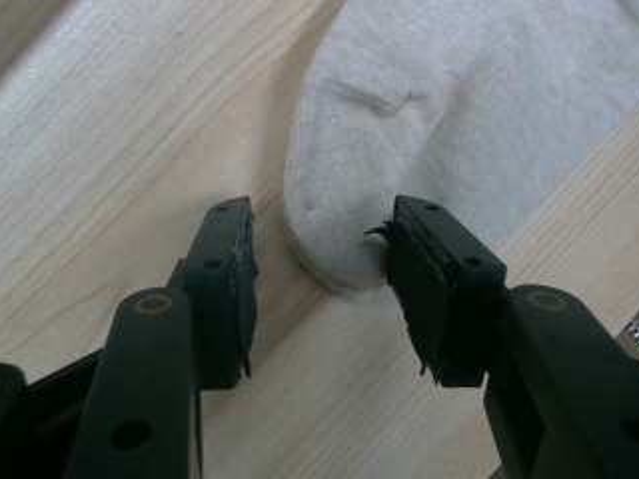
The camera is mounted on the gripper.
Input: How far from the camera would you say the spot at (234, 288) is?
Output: Approximately 7.5 centimetres
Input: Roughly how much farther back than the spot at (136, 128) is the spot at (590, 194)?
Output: Approximately 3.2 centimetres
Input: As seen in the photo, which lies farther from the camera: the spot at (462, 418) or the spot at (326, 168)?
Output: The spot at (462, 418)
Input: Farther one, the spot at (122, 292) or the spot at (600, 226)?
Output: The spot at (600, 226)
